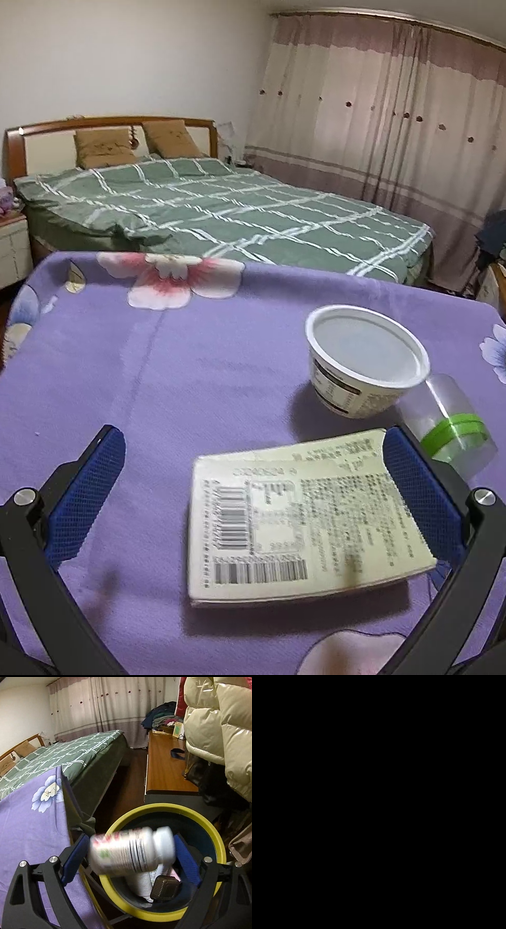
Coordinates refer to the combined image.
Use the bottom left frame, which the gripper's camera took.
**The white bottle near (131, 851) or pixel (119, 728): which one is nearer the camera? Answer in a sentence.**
For the white bottle near (131, 851) versus pixel (119, 728), closer to the camera is the white bottle near (131, 851).

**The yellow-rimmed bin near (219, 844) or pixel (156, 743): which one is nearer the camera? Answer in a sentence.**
For the yellow-rimmed bin near (219, 844) versus pixel (156, 743), closer to the camera is the yellow-rimmed bin near (219, 844).

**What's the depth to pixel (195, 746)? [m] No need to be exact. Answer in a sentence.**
The distance between the lens and pixel (195, 746) is 0.24 metres.

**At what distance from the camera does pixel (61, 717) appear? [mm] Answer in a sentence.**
Looking through the camera, pixel (61, 717) is about 2195 millimetres away.

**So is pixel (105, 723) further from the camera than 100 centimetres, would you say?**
Yep

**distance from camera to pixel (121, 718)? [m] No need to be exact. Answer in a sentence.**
From where the picture was taken, pixel (121, 718) is about 2.18 metres away.

